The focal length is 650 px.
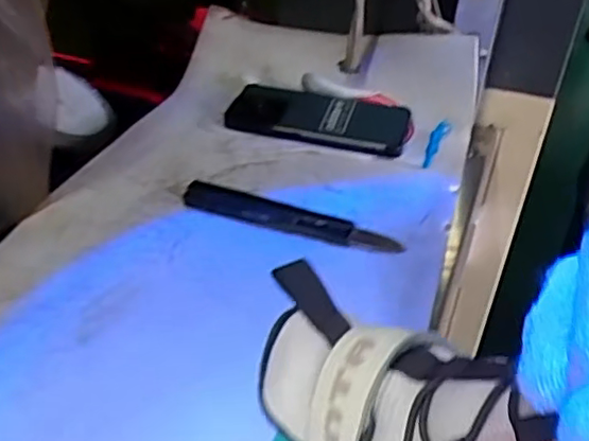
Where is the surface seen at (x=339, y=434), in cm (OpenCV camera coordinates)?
(1.4, 6.7, 20.3)

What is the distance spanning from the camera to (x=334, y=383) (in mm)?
210

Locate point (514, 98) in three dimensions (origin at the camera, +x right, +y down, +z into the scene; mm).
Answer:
(221, -124, 652)

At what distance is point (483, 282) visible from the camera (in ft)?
2.441

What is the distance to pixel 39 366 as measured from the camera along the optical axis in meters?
0.360

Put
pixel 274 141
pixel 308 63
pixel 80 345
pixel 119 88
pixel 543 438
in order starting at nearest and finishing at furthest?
pixel 543 438 < pixel 80 345 < pixel 274 141 < pixel 308 63 < pixel 119 88

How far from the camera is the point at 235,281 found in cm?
42.7

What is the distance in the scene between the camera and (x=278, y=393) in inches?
8.83

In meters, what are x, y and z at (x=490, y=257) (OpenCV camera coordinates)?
(0.223, 0.041, 0.733)

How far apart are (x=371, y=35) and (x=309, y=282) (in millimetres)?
476

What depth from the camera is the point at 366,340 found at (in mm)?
215

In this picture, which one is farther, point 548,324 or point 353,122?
point 353,122

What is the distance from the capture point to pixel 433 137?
0.604 meters

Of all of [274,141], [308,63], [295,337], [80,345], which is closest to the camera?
[295,337]

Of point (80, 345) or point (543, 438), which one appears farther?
point (80, 345)

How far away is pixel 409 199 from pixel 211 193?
0.525 ft

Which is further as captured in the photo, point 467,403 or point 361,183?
point 361,183

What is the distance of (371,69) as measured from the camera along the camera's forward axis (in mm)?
640

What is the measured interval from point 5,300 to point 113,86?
0.521 meters

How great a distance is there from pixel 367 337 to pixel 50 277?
0.893ft

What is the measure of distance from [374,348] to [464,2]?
0.468m

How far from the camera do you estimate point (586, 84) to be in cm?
96.7

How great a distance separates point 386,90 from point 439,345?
451 millimetres
